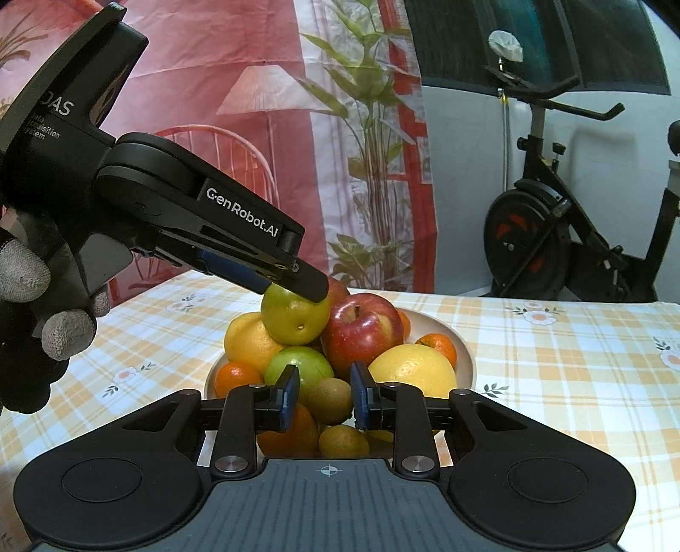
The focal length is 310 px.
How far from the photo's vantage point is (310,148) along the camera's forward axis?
70.0 cm

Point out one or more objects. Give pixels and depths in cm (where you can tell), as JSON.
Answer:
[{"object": "yellow-green apple", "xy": [293, 314], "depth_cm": 19.8}, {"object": "brown kiwi", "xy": [329, 401], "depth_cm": 16.7}, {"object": "green apple", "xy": [299, 364]}, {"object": "white bowl", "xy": [465, 361], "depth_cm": 20.6}]

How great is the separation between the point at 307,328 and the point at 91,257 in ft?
0.441

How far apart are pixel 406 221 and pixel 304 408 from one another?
0.806 meters

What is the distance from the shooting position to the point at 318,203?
2.486ft

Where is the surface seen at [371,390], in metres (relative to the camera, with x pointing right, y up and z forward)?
(0.016, -0.032, 0.104)

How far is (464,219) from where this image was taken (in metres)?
1.339

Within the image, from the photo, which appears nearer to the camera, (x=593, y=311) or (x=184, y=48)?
(x=593, y=311)

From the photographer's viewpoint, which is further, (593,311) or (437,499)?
(593,311)

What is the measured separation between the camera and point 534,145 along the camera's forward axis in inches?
34.38

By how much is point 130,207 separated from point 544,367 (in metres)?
0.291

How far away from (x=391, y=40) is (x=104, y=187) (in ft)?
3.153

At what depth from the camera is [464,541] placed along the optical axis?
0.117 feet

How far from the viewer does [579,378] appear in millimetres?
186

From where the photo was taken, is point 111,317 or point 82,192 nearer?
point 82,192

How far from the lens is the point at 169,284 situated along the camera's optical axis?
0.551m

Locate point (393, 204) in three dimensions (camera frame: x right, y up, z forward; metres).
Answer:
(0.192, 0.260, 0.853)

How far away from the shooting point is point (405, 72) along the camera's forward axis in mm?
734
